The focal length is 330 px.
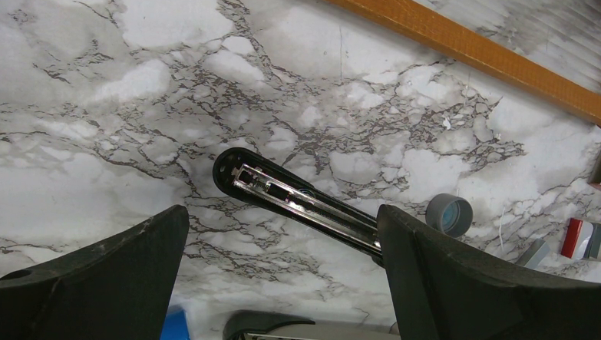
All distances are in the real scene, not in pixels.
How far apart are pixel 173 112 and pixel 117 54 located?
4.1 cm

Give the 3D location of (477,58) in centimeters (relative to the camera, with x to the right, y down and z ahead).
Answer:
(11.9, -7.5, 22.2)

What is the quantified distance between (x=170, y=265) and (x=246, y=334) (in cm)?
9.8

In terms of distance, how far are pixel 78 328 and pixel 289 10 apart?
0.191 m

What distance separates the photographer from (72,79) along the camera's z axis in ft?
0.563

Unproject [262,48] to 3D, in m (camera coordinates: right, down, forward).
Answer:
(-0.023, -0.073, 0.201)

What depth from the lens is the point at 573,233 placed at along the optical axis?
316 mm

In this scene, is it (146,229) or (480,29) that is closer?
(146,229)

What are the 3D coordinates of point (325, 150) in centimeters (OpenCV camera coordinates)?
(1.6, -1.3, 22.4)

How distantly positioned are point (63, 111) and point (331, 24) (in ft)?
0.534

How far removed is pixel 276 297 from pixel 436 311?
156mm

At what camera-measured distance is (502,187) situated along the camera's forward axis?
283 mm

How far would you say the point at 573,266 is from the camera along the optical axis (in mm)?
333

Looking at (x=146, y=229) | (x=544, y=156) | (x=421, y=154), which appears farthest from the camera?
(x=544, y=156)

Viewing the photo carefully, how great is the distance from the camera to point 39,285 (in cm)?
6.2

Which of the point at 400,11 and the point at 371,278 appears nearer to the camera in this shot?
the point at 400,11

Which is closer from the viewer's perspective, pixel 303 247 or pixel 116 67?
pixel 116 67

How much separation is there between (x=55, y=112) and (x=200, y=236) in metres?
0.103

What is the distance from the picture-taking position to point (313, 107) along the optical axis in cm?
21.7

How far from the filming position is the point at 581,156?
1.021ft

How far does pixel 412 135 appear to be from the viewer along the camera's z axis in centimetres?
24.5

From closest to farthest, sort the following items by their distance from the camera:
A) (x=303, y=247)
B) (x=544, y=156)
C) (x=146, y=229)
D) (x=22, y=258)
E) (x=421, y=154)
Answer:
(x=146, y=229), (x=22, y=258), (x=303, y=247), (x=421, y=154), (x=544, y=156)

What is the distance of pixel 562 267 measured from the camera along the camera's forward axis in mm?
328
